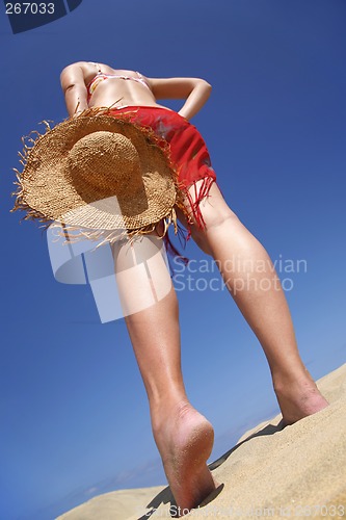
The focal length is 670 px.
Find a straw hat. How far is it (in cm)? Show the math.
Pixel: (98, 178)
Endpoints: (17, 172), (175, 186)
Apparent size = sqrt((175 - 17)^2 + (186 - 172)^2) = 159 px
Actual size ≈ 44.2 cm
Depth = focal length * actual size / apparent size = 670 * 44.2 / 159 = 186.3 cm
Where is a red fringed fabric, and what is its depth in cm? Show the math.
Pixel: (180, 157)
Endpoints: (157, 107), (205, 225)
Apparent size = sqrt((205 - 157)^2 + (225 - 107)^2) = 127 px
Actual size ≈ 37.9 cm
Depth = focal length * actual size / apparent size = 670 * 37.9 / 127 = 199.9 cm
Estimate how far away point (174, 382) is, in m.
1.565
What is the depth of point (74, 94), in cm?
215.8
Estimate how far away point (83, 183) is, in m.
1.867
